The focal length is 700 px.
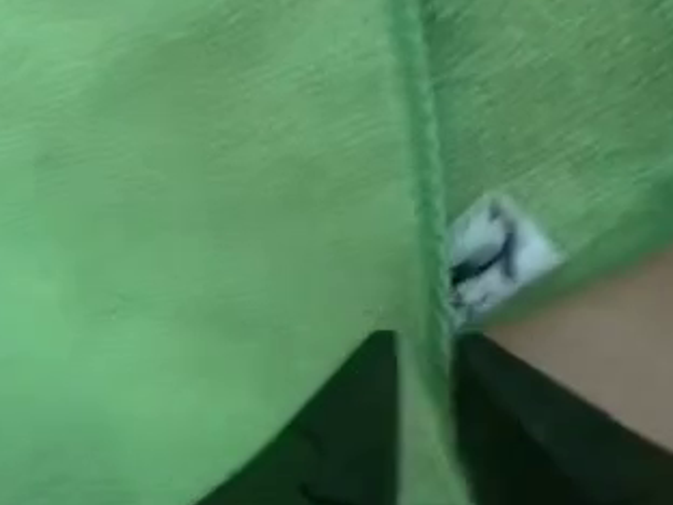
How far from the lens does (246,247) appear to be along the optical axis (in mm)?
131

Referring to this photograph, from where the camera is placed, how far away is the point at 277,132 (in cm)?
12.3

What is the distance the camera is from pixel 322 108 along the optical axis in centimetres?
11.9

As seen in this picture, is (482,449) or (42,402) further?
(42,402)

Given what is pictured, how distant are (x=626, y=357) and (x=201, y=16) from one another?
0.091 metres

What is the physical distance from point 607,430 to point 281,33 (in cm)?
8.1

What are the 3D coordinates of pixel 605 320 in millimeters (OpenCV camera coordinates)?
(44, 11, 114)

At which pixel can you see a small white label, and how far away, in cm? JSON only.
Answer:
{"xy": [492, 260], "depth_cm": 11.4}

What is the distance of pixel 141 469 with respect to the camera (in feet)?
0.491

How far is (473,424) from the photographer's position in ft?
0.310

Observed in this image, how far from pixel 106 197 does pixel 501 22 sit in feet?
0.262

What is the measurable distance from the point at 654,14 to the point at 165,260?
95 mm

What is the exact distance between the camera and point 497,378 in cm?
8.7

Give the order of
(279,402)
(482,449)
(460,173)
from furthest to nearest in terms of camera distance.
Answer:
1. (279,402)
2. (460,173)
3. (482,449)

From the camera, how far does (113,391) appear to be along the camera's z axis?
0.484ft

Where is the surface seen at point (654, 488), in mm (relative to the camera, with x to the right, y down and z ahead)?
(28, 21, 61)

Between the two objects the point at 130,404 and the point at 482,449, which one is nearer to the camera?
the point at 482,449

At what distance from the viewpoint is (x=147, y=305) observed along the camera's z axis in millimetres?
141
